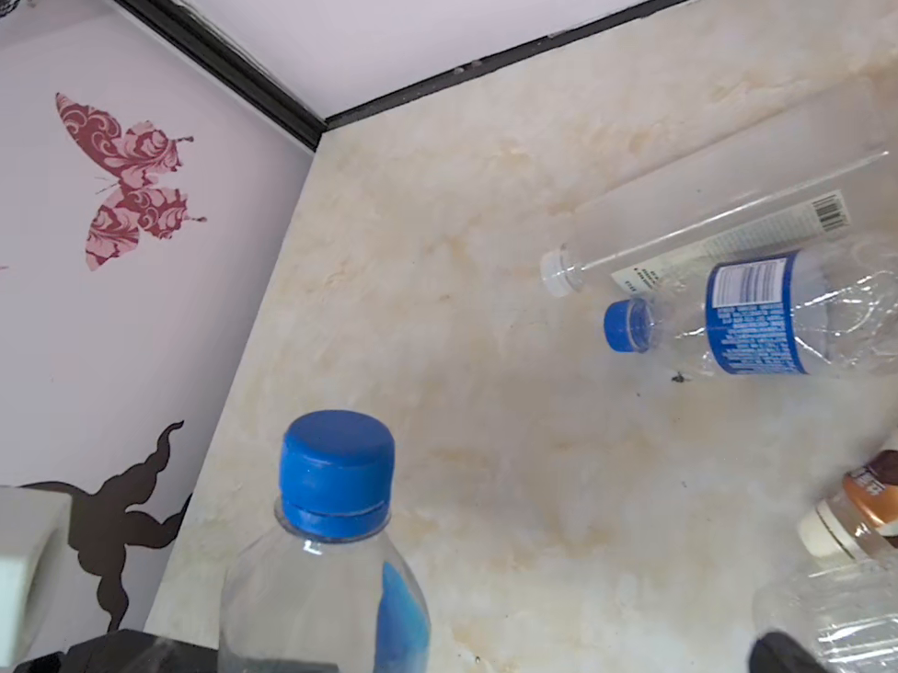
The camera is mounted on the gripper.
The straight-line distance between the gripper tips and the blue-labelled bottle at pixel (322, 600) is 2.9 in.
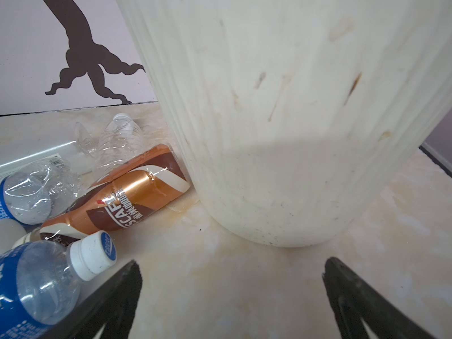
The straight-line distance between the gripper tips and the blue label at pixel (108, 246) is 4.9 in.
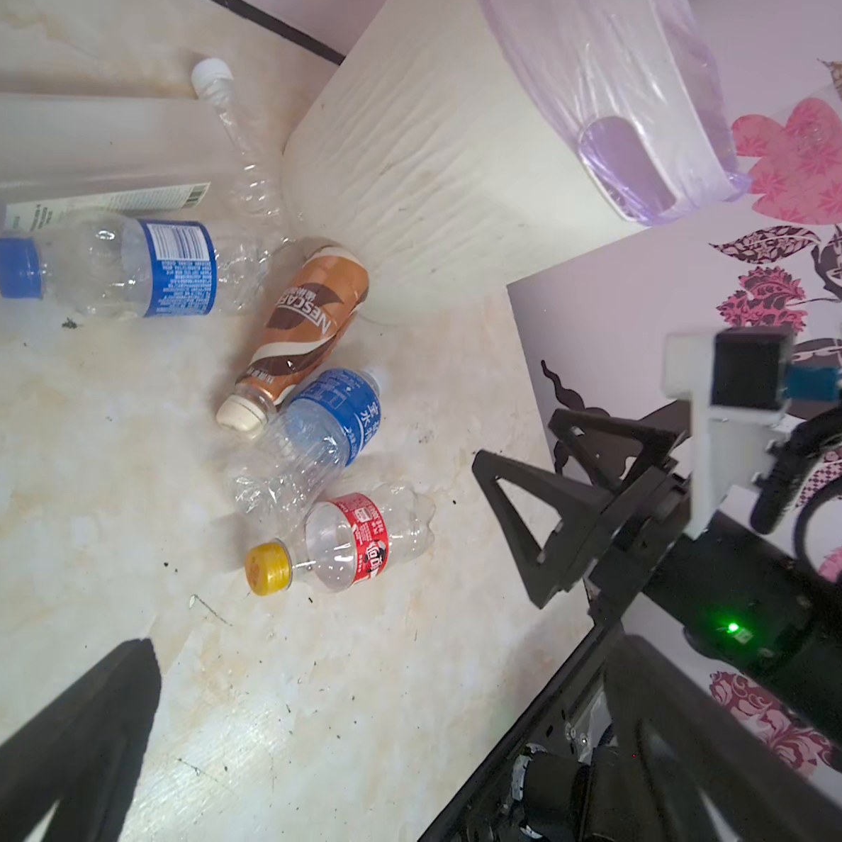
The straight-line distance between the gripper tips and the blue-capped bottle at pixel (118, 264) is 10.7 in.
